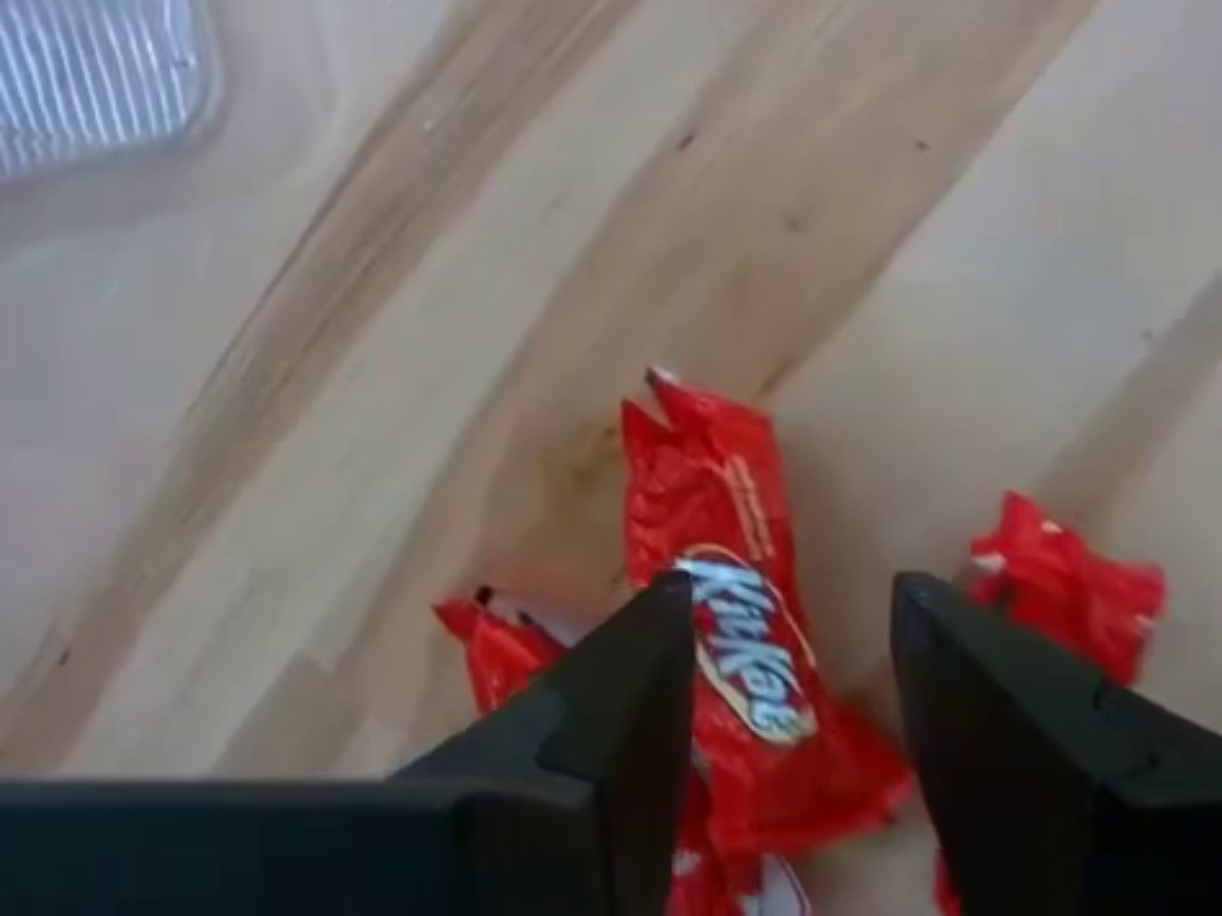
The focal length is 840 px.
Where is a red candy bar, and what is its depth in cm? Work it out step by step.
Pixel: (806, 773)
Edge pixels: (678, 385), (822, 842)
Span in pixels = √((822 − 678)² + (842 − 385)²) = 479 px
Actual span ≈ 8.0 cm
Depth = focal length × actual span / span in pixels = 840 × 8.0 / 479 = 14.0 cm
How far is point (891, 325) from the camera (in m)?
0.142
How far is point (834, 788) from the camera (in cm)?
14.0
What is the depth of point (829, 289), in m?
0.143
